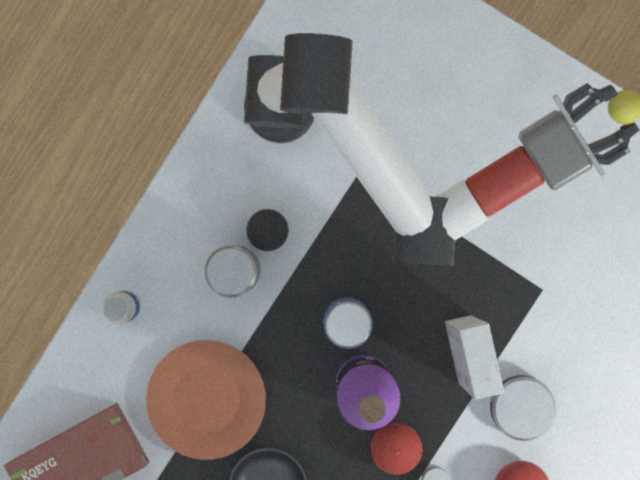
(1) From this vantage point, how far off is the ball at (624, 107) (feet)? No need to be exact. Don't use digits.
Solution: Five feet
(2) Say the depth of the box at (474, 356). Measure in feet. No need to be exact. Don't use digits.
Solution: Five feet
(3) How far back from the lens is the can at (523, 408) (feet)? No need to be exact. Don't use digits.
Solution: Six feet
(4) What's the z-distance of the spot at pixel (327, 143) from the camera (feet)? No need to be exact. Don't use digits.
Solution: Six feet
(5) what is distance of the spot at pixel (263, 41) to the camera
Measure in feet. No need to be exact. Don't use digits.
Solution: Six feet
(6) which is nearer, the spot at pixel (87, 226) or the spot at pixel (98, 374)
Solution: The spot at pixel (98, 374)
